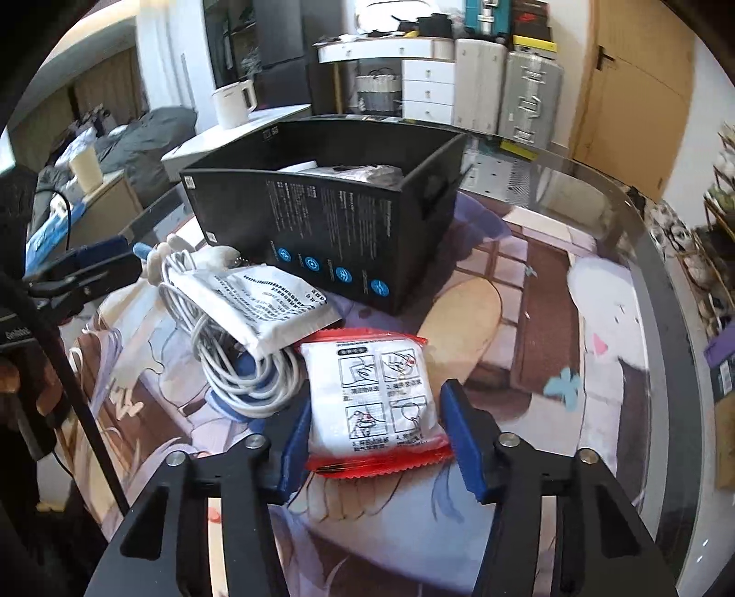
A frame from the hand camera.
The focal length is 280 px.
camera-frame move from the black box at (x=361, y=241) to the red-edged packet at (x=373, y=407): 1 cm to the right, 7 cm down and 2 cm back
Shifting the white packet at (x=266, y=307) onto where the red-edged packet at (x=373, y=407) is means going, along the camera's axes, 5 cm to the right, 4 cm down and 2 cm back.
